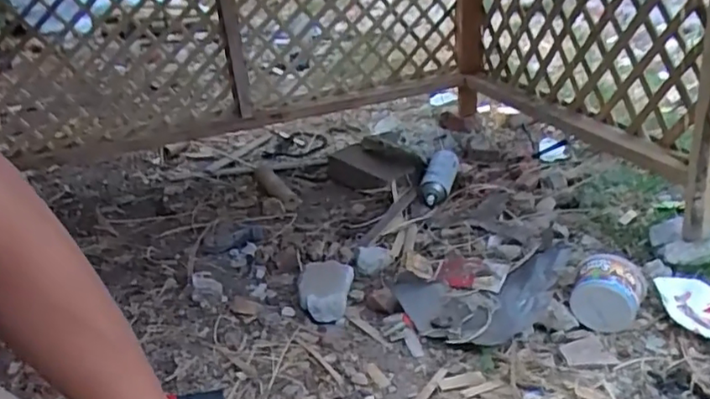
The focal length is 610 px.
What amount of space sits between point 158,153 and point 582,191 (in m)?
0.960

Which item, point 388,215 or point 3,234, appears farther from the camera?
point 388,215

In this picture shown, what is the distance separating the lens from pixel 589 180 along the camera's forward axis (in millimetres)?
1336

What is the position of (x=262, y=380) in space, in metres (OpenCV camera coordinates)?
(-0.128, 0.252, 0.852)

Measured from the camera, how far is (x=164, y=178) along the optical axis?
1.415 meters

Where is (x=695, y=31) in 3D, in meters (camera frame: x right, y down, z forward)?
(0.533, -0.264, 0.963)

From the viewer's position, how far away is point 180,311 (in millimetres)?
1001

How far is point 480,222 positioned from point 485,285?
0.177 meters

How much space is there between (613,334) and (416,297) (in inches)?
11.73

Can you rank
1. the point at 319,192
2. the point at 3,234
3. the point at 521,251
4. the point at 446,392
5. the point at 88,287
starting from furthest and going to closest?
the point at 319,192 → the point at 521,251 → the point at 446,392 → the point at 88,287 → the point at 3,234

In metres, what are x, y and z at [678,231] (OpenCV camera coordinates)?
(0.544, 0.054, 1.033)

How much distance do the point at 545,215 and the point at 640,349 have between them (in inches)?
15.25

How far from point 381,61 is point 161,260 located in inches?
31.08

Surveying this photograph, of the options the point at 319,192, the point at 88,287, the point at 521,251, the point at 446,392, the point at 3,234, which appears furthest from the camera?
the point at 319,192

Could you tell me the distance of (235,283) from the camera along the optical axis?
107.9 cm

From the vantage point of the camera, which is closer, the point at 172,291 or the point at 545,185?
the point at 172,291

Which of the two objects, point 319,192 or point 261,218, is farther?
point 319,192

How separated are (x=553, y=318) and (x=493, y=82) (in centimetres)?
74.0

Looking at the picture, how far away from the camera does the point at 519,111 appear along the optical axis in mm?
1639

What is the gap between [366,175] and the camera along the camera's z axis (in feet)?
4.319

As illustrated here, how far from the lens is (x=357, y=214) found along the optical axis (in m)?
1.252

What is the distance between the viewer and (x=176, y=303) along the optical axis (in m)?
1.017

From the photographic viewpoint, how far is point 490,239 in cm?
114.4
